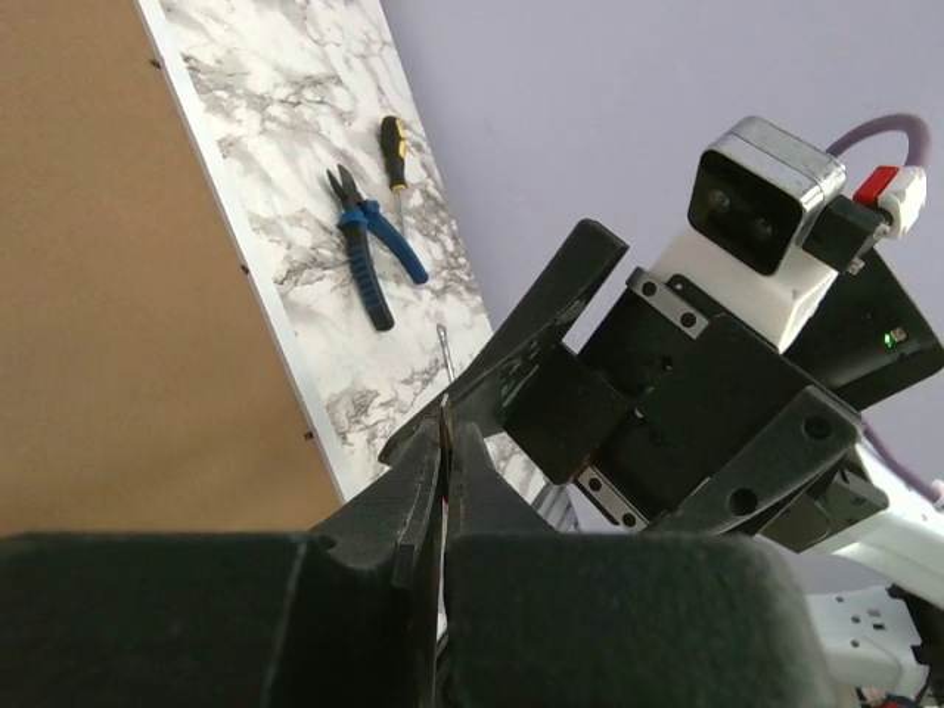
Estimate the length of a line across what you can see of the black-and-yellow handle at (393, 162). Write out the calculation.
Physical size: about 8.3 cm
Edge pixels: (393, 115), (393, 189)
Apparent size = 189 - 115 = 74 px
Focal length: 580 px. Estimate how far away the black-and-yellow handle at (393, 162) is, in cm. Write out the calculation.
Distance from the camera = focal length * physical size / apparent size = 580 * 8.3 / 74 = 65.1 cm
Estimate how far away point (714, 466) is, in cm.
21.1
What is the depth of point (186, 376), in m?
0.311
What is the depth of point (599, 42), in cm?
68.1
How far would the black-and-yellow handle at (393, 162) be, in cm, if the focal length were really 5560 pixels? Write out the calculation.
Distance from the camera = focal length * physical size / apparent size = 5560 * 8.3 / 74 = 623.6 cm
